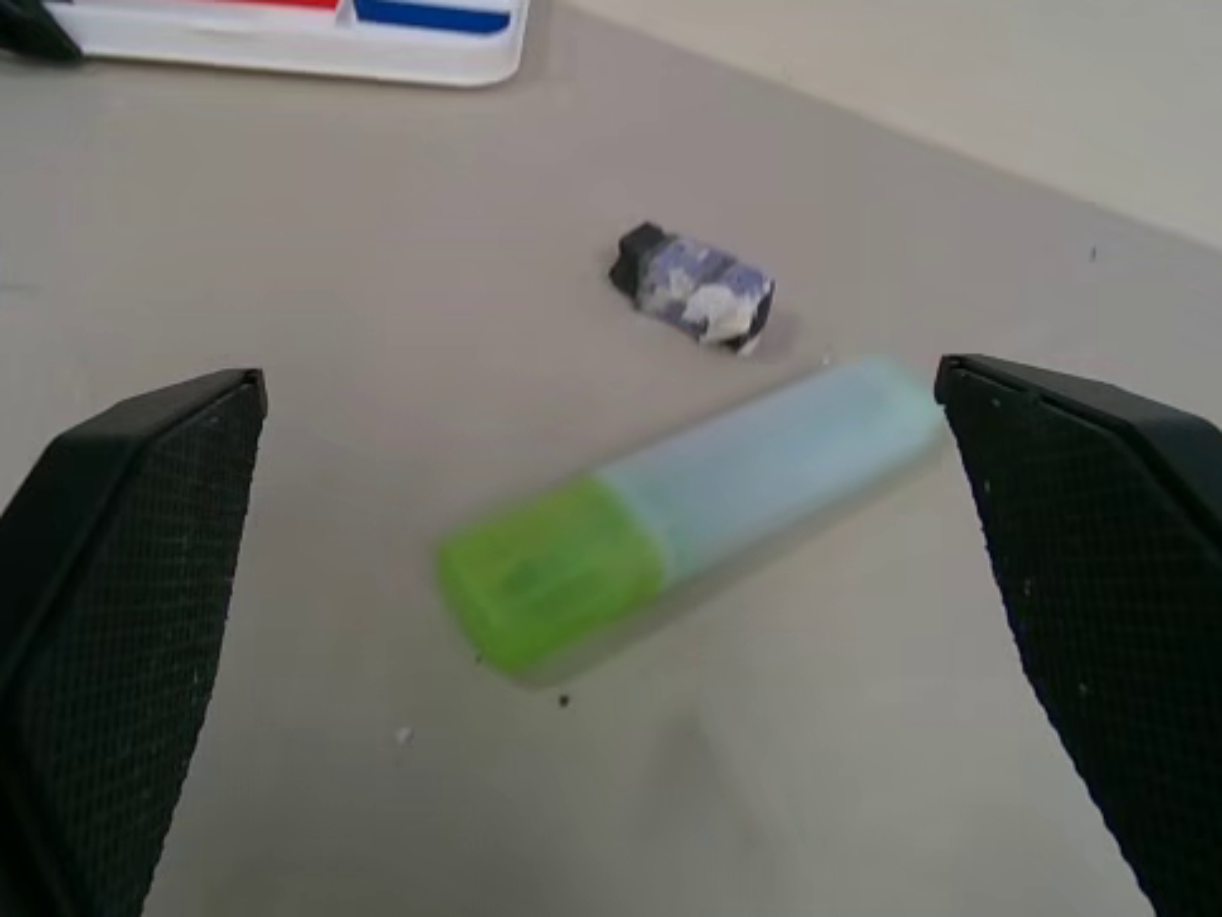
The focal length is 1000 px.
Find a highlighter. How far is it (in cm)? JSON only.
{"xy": [690, 503], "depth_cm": 18.8}
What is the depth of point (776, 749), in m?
0.164
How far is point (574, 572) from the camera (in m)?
0.174
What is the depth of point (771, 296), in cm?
23.5
